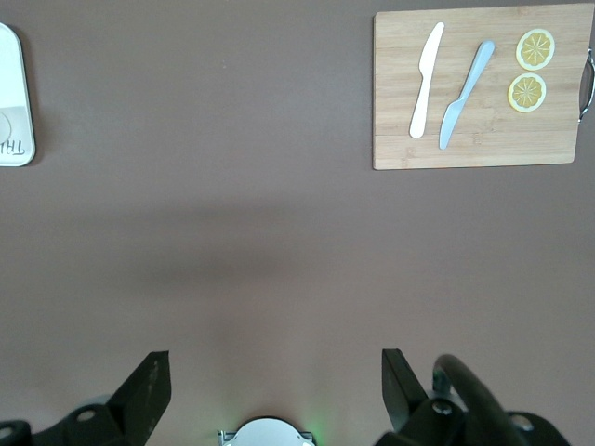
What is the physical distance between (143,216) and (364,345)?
467 mm

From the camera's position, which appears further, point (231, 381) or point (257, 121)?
point (231, 381)

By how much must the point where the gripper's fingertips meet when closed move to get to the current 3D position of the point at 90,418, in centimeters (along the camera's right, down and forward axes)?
(-4.9, -0.4, -6.2)

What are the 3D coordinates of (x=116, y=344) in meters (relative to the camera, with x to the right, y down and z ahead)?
(-0.349, 0.229, 0.681)

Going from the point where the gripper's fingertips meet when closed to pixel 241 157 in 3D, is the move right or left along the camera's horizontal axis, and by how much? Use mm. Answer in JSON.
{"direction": "left", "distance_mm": 88}

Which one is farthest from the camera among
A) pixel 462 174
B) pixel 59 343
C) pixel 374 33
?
pixel 59 343

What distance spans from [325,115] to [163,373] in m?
0.52

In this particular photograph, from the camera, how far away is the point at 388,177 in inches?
24.01

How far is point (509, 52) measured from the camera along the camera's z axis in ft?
1.84

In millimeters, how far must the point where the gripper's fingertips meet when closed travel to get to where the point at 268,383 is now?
589

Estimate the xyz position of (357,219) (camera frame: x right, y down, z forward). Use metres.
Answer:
(0.100, -0.008, 0.626)

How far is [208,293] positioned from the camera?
657 millimetres

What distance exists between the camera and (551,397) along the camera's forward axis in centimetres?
69.7

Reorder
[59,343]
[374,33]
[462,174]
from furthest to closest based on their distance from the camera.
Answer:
[59,343], [462,174], [374,33]

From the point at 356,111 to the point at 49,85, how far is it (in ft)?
1.65

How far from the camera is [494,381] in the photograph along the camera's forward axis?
691mm

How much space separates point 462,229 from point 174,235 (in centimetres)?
50.7

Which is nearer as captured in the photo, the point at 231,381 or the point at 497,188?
the point at 497,188

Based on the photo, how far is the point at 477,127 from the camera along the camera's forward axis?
586 millimetres

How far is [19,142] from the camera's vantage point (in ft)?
1.96

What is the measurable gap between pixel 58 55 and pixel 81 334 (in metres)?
0.49

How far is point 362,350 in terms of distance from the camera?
679 millimetres

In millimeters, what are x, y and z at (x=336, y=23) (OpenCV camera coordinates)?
(57, -315, 560)

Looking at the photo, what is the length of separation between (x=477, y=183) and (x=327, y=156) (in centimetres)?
26.0

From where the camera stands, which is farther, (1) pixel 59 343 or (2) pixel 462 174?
(1) pixel 59 343

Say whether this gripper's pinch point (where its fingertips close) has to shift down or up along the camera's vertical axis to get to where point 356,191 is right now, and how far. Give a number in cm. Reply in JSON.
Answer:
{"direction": "up", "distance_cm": 11.5}

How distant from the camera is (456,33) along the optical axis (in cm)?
55.7
